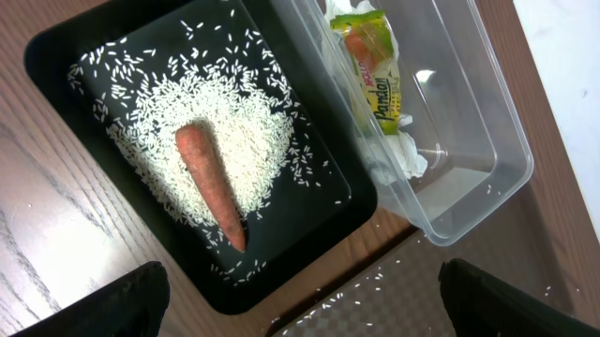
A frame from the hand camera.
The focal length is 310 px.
the black tray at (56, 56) distance (gripper tips) (cm) ... 27.0
gripper-frame offset to the yellow-green wrapper (cm; positive means left and down and forward) ... [-7.5, -2.4, +22.9]
sideways alignment to the orange stick (cm; positive means left) ... +7.9
forward distance from the jaw tips along the gripper's axis to the orange stick (cm) ... 16.4
